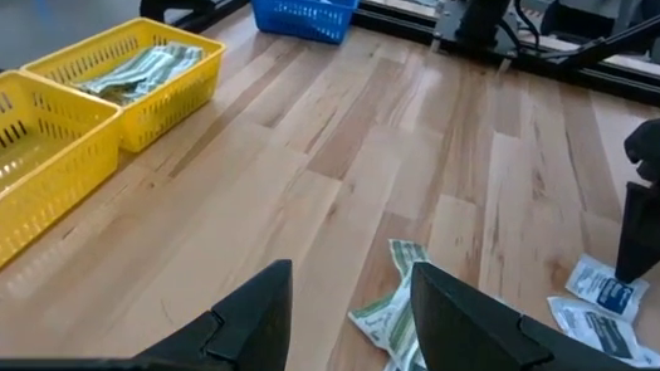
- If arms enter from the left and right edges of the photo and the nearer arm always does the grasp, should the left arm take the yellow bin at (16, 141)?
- Yes
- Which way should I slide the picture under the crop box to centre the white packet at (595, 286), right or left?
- Left
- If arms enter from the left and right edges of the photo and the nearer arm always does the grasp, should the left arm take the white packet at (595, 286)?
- No
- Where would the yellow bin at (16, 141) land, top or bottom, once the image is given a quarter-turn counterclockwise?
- Bottom
